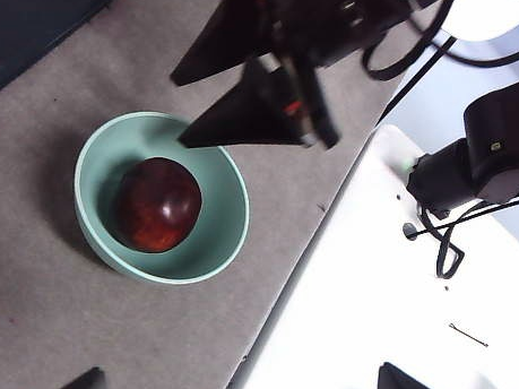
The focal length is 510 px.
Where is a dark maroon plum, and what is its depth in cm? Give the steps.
Location: (158, 198)
Edges: (139, 250), (174, 161)
Size in the image = sqrt((174 - 139)^2 + (250 - 161)^2) = 96 px
Real size: about 6.5 cm
Depth = focal length * real size / size in the image = 510 * 6.5 / 96 = 34.5 cm
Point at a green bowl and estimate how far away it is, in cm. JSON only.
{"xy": [133, 137], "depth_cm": 36.2}
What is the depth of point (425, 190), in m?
0.530
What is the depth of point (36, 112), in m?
0.368
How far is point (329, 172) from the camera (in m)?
0.498
